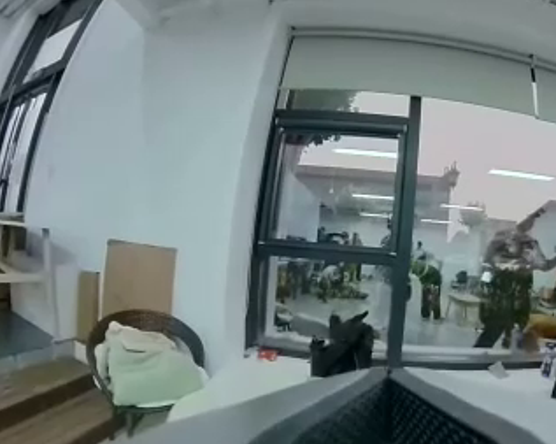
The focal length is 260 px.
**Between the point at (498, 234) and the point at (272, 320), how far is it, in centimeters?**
approx. 163.7 cm

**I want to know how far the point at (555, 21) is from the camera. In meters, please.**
approx. 0.850 m

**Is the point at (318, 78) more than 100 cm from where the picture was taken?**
yes

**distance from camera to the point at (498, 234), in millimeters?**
approx. 1263 mm

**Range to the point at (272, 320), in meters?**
approx. 1.809 m

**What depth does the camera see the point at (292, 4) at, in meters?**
approx. 1.616 m

